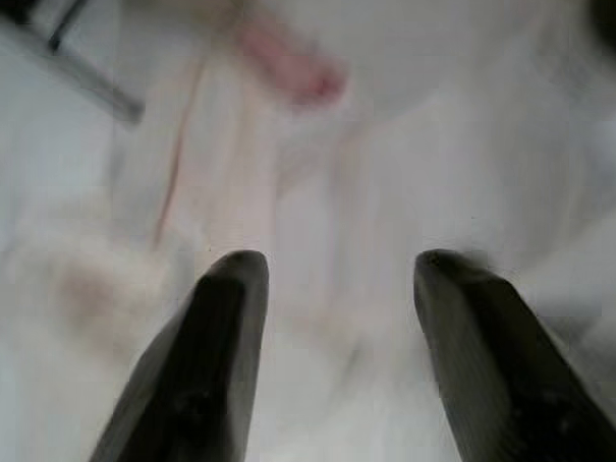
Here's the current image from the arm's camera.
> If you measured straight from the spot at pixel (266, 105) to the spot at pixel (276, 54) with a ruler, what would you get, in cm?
9.2 cm
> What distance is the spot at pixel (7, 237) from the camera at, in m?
0.827 m
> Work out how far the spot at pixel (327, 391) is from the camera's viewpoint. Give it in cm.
62.6 cm
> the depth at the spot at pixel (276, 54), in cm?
75.3 cm
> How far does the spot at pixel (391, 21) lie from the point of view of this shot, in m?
0.792 m
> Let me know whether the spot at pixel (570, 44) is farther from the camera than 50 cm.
yes
